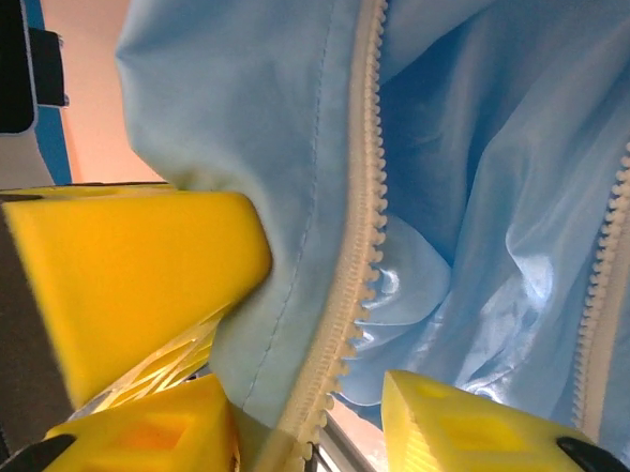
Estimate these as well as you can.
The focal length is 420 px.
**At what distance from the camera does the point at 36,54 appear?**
4.9 inches.

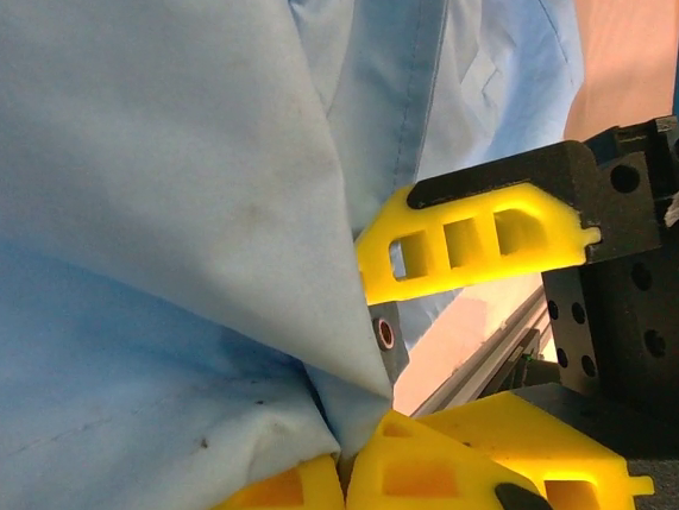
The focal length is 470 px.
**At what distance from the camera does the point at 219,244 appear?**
2.5 inches.

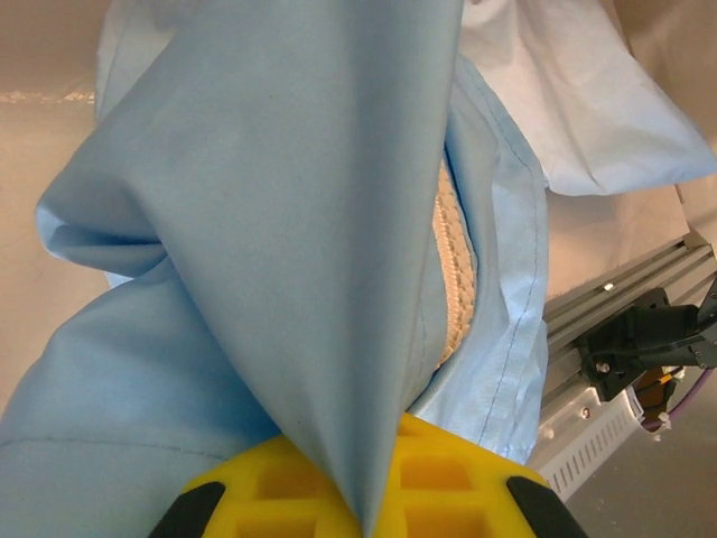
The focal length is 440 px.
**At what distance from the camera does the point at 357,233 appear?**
2.8 inches.

